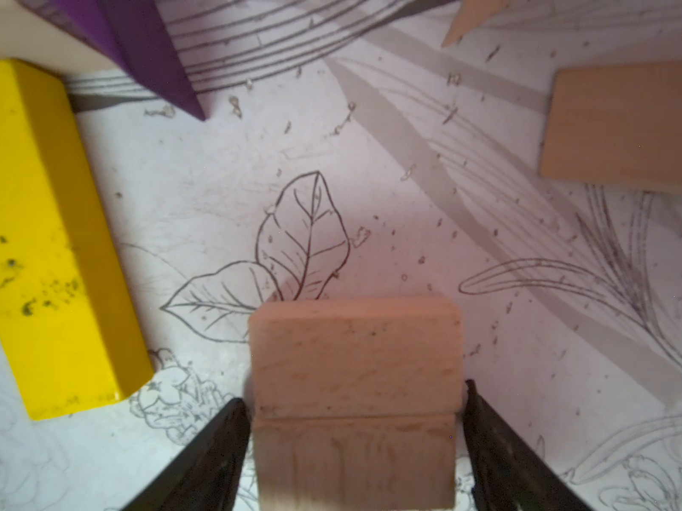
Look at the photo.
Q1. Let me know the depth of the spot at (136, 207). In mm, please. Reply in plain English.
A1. It's about 94mm away.

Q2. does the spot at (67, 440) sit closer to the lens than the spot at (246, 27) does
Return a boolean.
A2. False

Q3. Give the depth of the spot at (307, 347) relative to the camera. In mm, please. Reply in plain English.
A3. 81mm, roughly.

